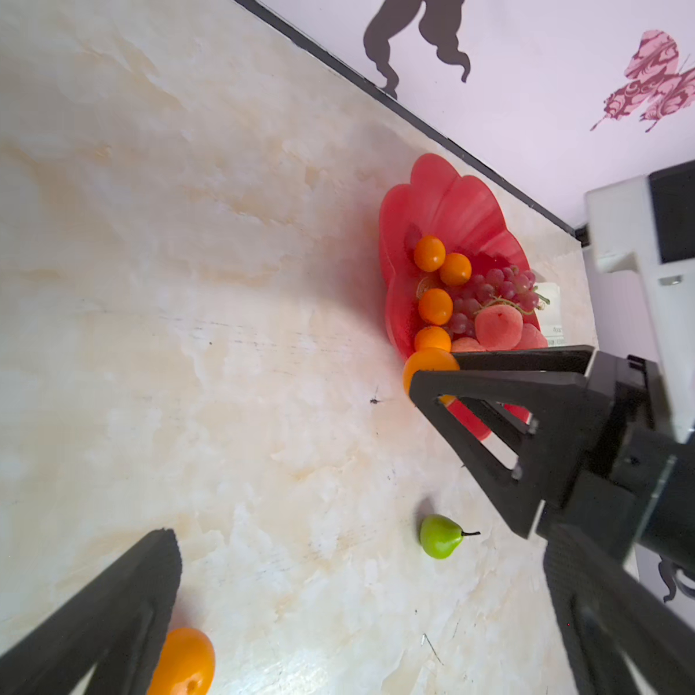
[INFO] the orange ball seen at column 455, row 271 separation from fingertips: 0.334 m
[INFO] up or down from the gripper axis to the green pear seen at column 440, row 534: down
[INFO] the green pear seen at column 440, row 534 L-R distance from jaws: 0.068 m to the right
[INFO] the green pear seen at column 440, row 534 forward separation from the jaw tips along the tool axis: 0.149 m
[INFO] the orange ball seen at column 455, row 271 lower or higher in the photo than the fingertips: higher
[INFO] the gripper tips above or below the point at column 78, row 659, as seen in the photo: above
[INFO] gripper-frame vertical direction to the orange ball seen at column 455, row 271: down
